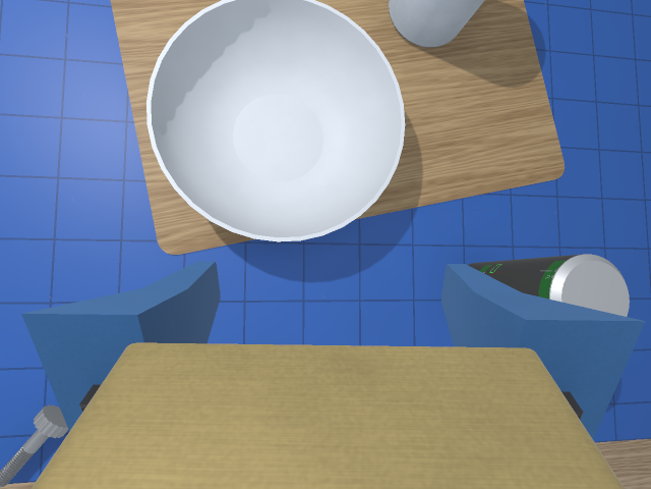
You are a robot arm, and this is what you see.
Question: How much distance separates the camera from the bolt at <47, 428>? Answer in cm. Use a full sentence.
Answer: From the lens, the bolt at <47, 428> is about 28.4 cm away.

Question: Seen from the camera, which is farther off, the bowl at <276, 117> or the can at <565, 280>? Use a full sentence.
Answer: Out of the bowl at <276, 117> and the can at <565, 280>, the one further from the camera is the bowl.

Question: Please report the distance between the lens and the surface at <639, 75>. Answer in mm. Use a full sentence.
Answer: From the lens, the surface at <639, 75> is about 417 mm away.

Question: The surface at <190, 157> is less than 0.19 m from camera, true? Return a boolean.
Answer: false

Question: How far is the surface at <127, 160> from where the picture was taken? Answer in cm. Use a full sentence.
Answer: The camera sees the surface at <127, 160> at a depth of 33.0 cm.

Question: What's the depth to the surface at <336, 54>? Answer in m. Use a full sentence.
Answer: The surface at <336, 54> lies at roughly 0.335 m from the camera.

